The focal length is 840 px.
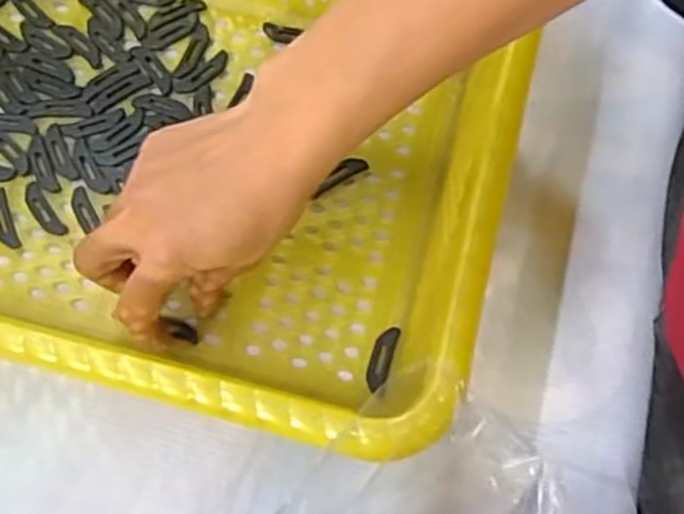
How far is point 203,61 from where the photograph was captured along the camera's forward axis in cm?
47.0

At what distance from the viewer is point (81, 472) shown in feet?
1.34

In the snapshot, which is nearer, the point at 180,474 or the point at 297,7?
the point at 180,474

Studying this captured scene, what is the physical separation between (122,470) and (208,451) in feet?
0.14

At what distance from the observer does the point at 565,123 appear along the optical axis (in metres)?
0.47

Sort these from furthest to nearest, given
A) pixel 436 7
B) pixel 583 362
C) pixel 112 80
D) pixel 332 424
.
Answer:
pixel 112 80 > pixel 583 362 > pixel 332 424 > pixel 436 7

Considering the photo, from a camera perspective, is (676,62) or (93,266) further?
(676,62)

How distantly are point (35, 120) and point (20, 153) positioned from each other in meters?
0.02

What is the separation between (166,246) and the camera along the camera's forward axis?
1.154 ft

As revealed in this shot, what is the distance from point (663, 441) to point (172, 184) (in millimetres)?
247

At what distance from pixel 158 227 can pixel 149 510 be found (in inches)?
5.74

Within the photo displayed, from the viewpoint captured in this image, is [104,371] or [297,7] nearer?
[104,371]

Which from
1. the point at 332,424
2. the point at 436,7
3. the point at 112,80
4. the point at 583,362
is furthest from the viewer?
the point at 112,80

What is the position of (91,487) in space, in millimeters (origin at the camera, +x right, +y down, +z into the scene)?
(-123, 113, 406)

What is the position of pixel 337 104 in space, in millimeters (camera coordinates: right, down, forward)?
(-2, -59, 322)

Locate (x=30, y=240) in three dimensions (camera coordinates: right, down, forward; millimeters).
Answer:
(-166, -9, 440)

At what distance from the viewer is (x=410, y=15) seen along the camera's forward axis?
0.30 metres

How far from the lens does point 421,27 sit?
30.1 cm

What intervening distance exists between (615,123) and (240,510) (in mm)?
287

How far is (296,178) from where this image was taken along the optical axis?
33.9 cm

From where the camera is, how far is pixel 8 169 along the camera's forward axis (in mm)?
451

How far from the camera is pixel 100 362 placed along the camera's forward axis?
33.6 cm

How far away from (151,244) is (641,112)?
0.920 feet
